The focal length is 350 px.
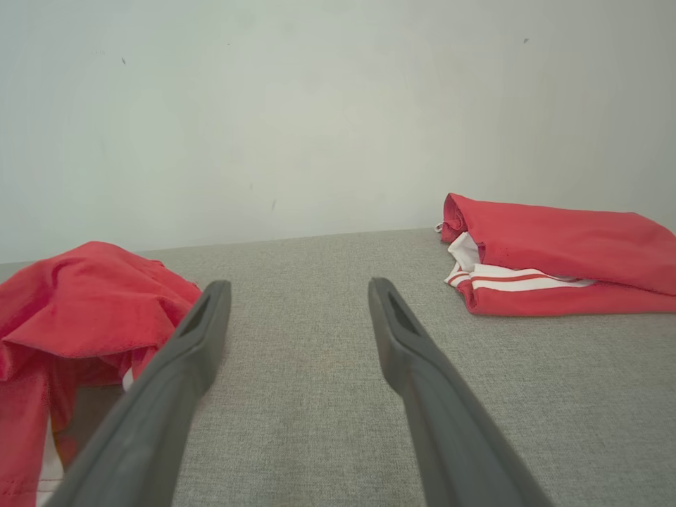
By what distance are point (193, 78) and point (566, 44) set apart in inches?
20.86

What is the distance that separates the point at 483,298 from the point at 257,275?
8.33 inches

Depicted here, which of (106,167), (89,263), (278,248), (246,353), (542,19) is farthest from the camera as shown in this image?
(106,167)

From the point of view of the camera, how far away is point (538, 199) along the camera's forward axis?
1.928 ft

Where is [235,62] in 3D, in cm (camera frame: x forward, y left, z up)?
(50.3, 14.9, 27.8)

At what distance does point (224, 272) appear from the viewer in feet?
1.190

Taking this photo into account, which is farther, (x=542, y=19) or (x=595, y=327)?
(x=542, y=19)

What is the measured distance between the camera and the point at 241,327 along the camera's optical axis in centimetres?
27.1

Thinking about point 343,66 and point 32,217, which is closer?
point 343,66

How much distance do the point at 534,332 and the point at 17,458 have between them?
32.3 cm

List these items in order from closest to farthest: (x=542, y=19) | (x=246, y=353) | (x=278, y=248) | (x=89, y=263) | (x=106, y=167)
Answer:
(x=89, y=263) < (x=246, y=353) < (x=278, y=248) < (x=542, y=19) < (x=106, y=167)

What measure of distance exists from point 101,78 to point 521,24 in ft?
2.004

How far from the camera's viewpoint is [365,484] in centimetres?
16.2

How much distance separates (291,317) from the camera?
0.278m

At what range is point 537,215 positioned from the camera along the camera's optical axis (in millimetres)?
376

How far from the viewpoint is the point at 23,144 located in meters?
0.545

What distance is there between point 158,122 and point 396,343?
590 mm

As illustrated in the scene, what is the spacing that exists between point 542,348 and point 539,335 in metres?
0.013

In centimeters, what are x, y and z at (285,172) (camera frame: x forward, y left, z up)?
(57.1, 8.7, 13.4)

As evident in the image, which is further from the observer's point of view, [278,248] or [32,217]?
[32,217]

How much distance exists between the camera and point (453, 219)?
15.45 inches

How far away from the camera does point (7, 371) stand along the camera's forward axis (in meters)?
0.147

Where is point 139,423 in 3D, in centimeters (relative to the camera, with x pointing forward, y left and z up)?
(5.8, 3.7, -3.2)
